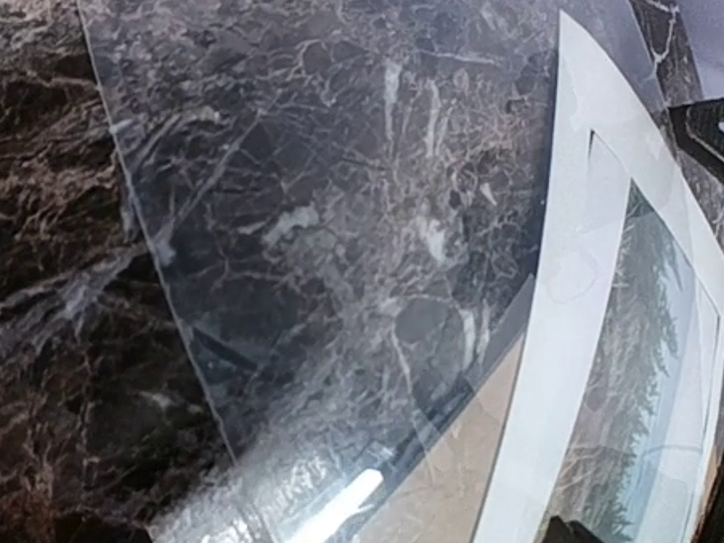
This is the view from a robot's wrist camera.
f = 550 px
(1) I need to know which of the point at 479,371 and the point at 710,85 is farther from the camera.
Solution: the point at 710,85
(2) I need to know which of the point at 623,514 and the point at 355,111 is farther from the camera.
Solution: the point at 623,514
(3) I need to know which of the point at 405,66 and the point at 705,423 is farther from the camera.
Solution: the point at 705,423
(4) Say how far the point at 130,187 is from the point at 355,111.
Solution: about 61 mm
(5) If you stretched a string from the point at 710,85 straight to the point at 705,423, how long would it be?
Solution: about 323 mm
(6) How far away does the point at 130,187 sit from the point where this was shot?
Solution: about 97 mm
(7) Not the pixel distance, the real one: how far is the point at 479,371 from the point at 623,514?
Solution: about 150 mm
